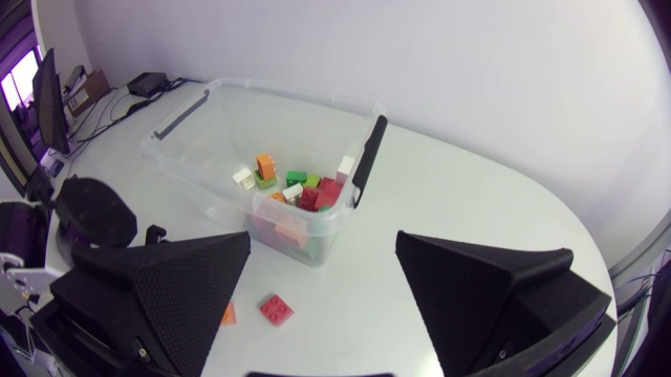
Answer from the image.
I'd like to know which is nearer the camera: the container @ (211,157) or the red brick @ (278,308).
the red brick

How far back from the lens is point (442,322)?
6.2 cm

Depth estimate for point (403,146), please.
49.3 cm

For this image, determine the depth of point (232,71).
66.2 cm

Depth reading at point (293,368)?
22.5 cm

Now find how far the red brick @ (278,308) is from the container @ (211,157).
26.7 cm

